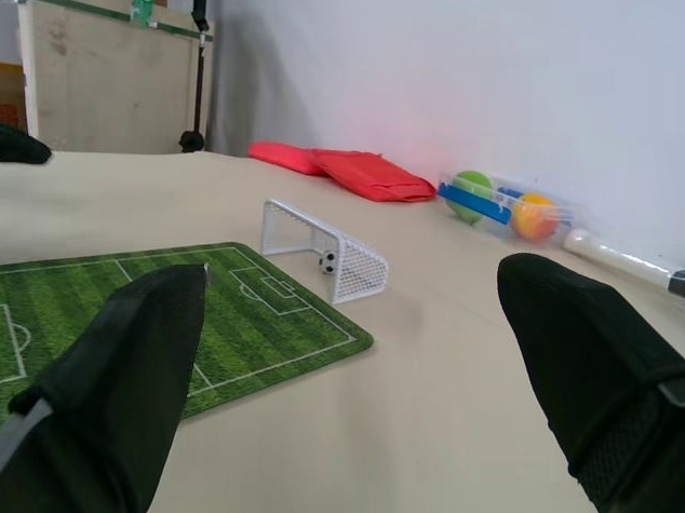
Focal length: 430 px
### how far apart point (x=132, y=321) and point (x=496, y=227)
1) 140.5 centimetres
2) 93.5 centimetres
3) 62.2 centimetres
3)

### Length of the straight line joining point (x=376, y=300) and point (x=254, y=402)?
1) 10.6 centimetres
2) 15.9 centimetres
2)

### Please determine how far apart point (x=578, y=433) and point (x=331, y=310) are.
1) 11.9 centimetres
2) 8.2 centimetres
3) 17.3 centimetres
4) 25.0 centimetres
4)

